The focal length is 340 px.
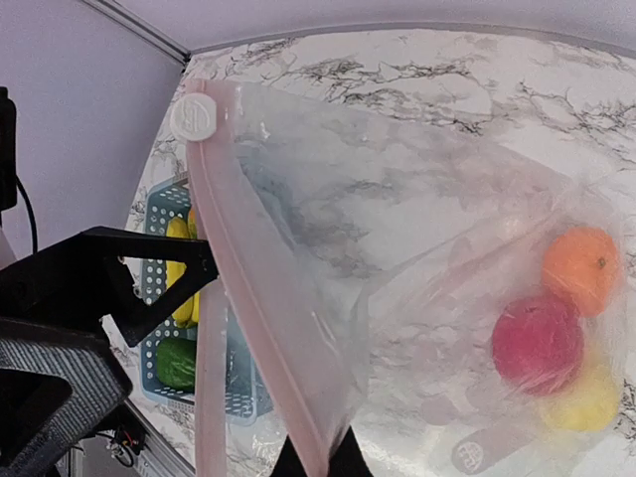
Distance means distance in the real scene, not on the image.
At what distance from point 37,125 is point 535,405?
0.857 m

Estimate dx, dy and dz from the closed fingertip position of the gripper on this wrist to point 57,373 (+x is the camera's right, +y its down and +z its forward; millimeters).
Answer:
(-61, -19, -32)

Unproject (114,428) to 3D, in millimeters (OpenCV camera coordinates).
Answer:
(-388, 385, 531)

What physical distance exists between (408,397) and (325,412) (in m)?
0.271

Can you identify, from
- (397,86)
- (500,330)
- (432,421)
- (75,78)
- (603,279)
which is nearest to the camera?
(603,279)

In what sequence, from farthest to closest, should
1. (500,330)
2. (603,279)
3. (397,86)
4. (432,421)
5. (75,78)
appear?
(75,78)
(397,86)
(432,421)
(500,330)
(603,279)

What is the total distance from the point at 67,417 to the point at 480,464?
1.117 ft

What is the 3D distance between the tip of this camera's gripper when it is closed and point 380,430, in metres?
0.275

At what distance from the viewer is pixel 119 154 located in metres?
0.660

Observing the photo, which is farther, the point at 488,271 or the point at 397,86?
the point at 397,86

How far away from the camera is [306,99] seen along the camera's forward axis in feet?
1.444

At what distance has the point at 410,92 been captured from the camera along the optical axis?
0.371 m

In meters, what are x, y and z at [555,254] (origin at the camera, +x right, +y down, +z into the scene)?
(0.214, 0.017, 0.247)

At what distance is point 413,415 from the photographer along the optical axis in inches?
11.75

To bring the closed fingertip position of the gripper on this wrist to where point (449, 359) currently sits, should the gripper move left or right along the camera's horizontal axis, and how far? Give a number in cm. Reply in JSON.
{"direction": "right", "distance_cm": 13.2}

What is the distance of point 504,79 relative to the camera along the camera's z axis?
31.3cm

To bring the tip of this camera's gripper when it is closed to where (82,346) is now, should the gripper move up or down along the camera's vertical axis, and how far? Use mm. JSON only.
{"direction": "up", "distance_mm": 27}

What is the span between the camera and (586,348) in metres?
0.212

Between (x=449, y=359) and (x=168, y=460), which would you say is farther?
(x=168, y=460)

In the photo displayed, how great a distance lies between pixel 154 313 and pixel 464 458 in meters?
0.306

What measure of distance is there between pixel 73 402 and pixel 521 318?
0.306 m

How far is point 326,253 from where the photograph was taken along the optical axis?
36.5 centimetres

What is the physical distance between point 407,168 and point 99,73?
2.125ft

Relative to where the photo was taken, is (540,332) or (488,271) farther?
(488,271)

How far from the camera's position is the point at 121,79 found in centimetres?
61.8

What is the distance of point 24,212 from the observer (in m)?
0.509

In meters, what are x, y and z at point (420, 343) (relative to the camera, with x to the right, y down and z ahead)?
(0.108, 0.105, 0.312)
